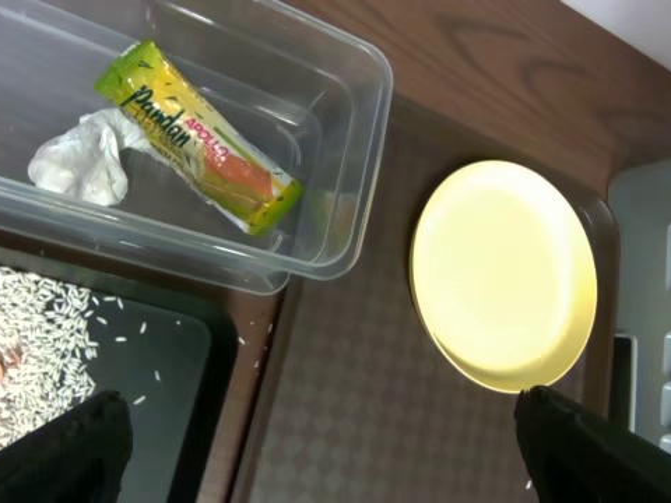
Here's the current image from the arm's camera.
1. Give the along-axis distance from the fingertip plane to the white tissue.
0.170 m
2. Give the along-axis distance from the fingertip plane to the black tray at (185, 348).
0.160 m
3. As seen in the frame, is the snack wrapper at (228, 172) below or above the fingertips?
above
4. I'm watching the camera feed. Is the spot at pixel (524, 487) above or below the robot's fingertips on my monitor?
below
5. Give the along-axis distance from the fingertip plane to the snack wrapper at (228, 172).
0.218 m
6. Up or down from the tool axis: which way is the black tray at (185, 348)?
down
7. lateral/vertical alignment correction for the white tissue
left by 0.133 m, then up by 0.004 m
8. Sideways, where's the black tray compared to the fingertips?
left by 0.086 m
